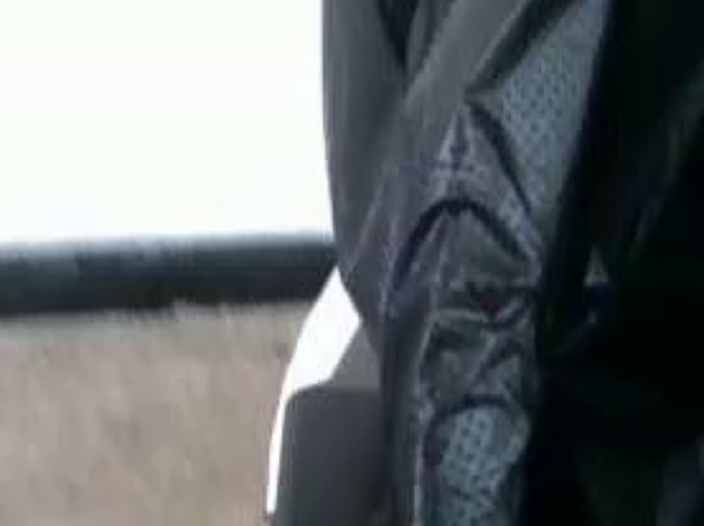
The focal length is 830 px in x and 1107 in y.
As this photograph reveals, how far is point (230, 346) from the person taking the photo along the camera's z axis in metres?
0.588

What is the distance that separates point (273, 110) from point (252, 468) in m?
0.175

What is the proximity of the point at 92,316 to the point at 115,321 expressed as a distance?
1.8 centimetres

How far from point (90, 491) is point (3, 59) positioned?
209 mm

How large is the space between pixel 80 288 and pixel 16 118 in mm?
113

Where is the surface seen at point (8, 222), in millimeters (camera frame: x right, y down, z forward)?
(-235, -20, 561)

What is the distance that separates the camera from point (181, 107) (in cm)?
51.1

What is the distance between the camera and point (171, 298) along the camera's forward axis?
1.962ft

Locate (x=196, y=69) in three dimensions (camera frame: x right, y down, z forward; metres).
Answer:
(-0.092, -0.085, 0.495)

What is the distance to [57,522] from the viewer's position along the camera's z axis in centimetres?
51.6

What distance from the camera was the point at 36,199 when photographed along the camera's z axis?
54.9cm

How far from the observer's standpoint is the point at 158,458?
541 millimetres

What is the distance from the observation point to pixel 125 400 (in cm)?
56.3

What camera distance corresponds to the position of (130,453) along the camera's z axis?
543 mm

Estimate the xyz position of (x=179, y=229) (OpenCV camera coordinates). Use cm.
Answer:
(-12.0, -1.6, 57.0)

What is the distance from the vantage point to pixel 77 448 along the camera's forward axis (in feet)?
1.784
